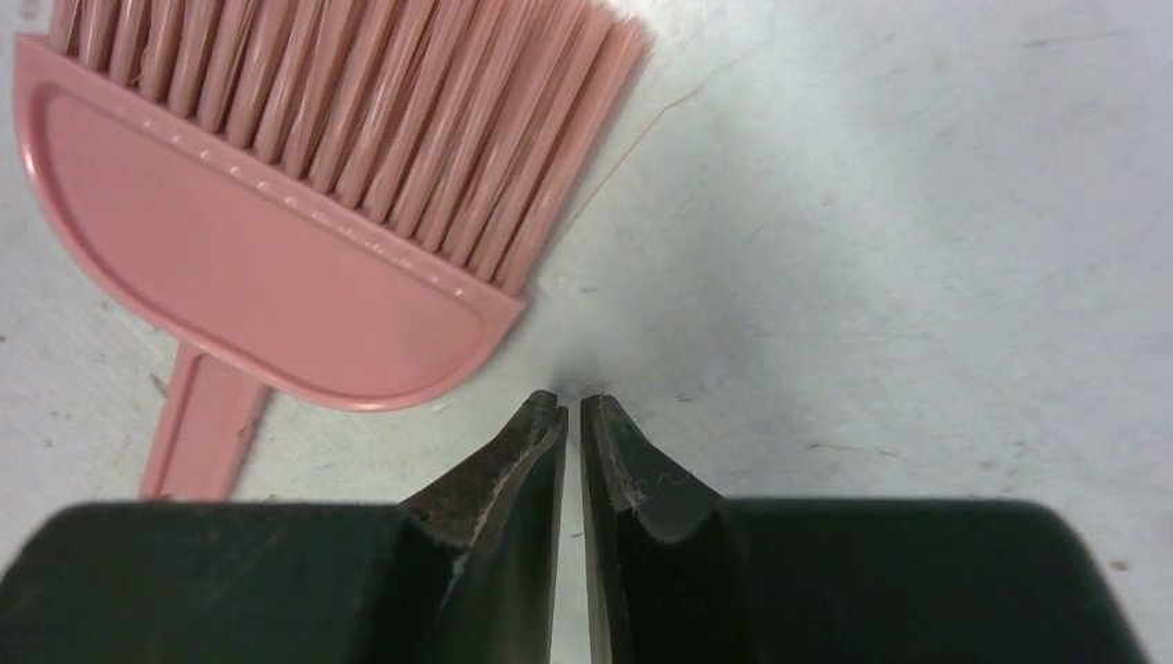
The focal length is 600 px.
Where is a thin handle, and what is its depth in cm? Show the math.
Pixel: (217, 394)
Endpoints: (160, 420), (250, 444)
Size in pixels = √((250 - 160)² + (444 - 420)²) = 93 px
Real size ≈ 2.6 cm
Depth = focal length × real size / size in pixels = 600 × 2.6 / 93 = 16.8 cm
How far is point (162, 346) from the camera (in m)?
0.160
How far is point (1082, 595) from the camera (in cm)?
3.0
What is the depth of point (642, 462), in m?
0.094
